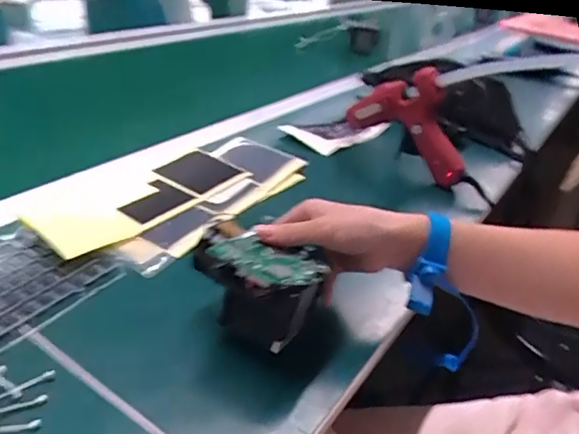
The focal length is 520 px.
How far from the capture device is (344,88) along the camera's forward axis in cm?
108.9

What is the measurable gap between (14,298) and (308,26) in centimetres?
264.1

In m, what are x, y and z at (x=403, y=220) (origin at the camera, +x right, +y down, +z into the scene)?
(0.087, 0.002, 0.395)

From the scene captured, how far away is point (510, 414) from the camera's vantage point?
19.60 inches

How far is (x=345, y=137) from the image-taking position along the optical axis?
0.788m

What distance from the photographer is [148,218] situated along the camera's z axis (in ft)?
1.681

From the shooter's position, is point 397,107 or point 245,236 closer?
point 245,236

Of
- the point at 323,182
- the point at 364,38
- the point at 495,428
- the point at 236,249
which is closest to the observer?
the point at 236,249

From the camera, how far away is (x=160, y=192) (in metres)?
0.554

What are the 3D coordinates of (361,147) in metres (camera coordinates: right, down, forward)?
(0.109, -0.105, 0.777)

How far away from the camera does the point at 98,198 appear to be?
64.7 cm

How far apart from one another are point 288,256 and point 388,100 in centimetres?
40.2

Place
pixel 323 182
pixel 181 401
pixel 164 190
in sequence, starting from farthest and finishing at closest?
pixel 323 182 > pixel 164 190 > pixel 181 401

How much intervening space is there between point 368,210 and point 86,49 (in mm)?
1150

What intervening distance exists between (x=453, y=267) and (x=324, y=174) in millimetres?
312

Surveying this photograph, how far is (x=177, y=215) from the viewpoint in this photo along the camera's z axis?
52.6cm

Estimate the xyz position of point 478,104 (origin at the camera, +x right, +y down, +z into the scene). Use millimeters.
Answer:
(298, -178, 815)

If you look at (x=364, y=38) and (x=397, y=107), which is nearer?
(x=397, y=107)

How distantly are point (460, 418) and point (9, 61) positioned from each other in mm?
1198

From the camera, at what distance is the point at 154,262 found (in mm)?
458

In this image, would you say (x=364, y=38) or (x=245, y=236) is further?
(x=364, y=38)

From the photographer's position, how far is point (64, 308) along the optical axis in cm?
39.6

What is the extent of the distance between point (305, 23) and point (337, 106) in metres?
1.953
